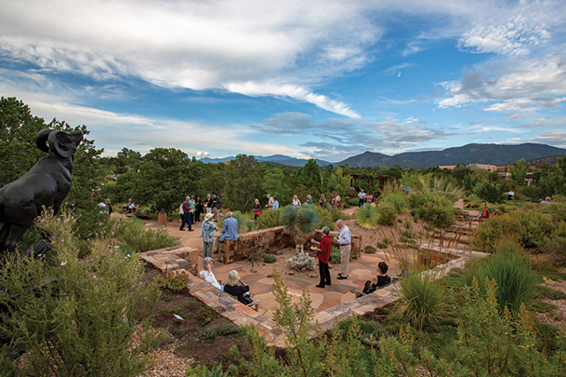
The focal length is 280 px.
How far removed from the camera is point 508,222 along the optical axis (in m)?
8.08

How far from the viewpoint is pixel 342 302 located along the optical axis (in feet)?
19.0

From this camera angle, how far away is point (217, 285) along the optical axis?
17.9 feet

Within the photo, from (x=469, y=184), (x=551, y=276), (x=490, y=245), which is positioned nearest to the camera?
(x=551, y=276)

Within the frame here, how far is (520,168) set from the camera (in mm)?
35184

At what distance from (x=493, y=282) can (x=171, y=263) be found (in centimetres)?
562

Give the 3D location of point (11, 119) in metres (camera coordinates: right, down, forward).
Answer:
(-4.59, -1.16, 4.83)

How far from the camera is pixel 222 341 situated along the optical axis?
3421 millimetres

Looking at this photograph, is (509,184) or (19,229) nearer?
(19,229)

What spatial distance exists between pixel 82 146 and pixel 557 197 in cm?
1695

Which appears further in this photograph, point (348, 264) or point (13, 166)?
point (348, 264)

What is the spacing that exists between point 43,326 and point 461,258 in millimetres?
7390

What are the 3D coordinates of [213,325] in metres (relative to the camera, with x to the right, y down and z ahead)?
(-0.93, 1.83, 3.81)

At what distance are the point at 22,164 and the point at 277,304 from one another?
205 inches

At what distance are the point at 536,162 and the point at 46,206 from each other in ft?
310

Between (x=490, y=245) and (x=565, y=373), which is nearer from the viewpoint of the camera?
(x=565, y=373)

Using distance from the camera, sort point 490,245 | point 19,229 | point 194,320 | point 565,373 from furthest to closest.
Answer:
point 490,245
point 194,320
point 19,229
point 565,373

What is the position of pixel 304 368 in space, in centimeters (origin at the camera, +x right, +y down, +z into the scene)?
(14, 115, 182)

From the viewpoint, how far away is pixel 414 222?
1232 cm

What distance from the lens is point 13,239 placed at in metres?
3.16

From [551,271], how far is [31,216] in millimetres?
9406

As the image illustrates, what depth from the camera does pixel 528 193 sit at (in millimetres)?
24664

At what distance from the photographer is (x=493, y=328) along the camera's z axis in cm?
195
